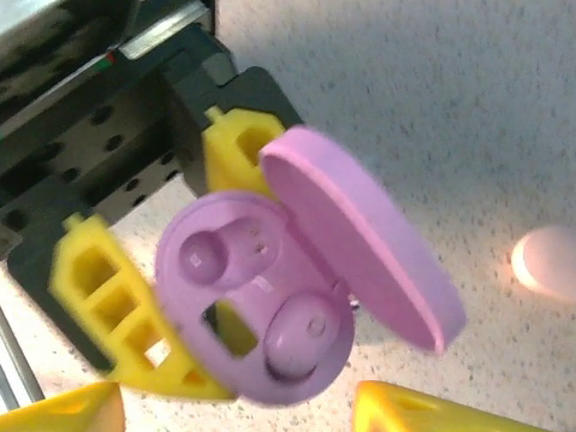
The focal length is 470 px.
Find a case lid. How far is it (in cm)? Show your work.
Position in the image: (343, 211)
Endpoints: (281, 136), (449, 341)
Span in the image = √((449 - 281)² + (341 - 136)²) = 265 px
True span ≈ 5.3 cm
Distance = focal length × true span / span in the image = 470 × 5.3 / 265 = 9.4 cm
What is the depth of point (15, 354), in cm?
34.4
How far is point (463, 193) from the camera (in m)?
0.311
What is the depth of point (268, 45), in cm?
36.2
